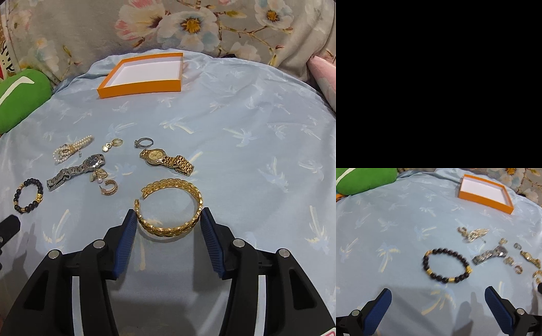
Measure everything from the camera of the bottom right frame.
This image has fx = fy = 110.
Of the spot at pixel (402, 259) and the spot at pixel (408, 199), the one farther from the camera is the spot at pixel (408, 199).
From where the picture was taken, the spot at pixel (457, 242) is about 201 millimeters away.
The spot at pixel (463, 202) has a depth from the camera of 339 millimeters.
